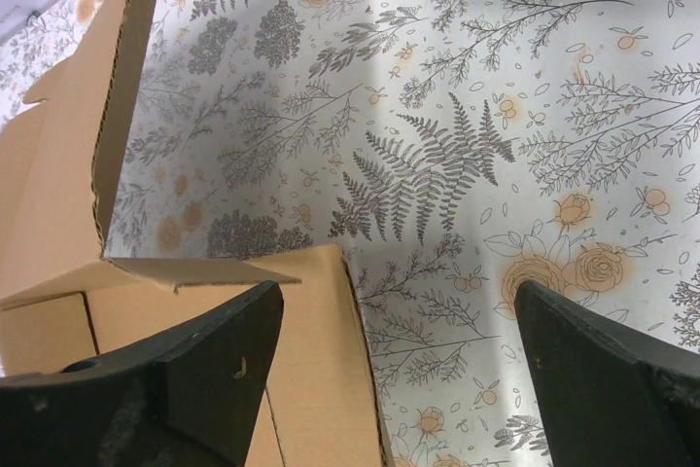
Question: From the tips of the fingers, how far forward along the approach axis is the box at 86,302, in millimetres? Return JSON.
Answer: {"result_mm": 99}

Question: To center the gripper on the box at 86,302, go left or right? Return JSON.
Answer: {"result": "left"}

